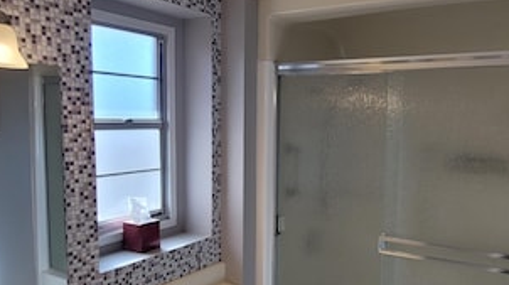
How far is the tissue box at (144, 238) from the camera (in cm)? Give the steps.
Opposite edges: (122, 236), (161, 236)
Actual size ≈ 17.0 cm
Size in pixels = 161 - 122 = 39 px
Focal length ≈ 440 px
Distance = focal length * actual size / size in pixels = 440 * 17.0 / 39 = 191.8 cm
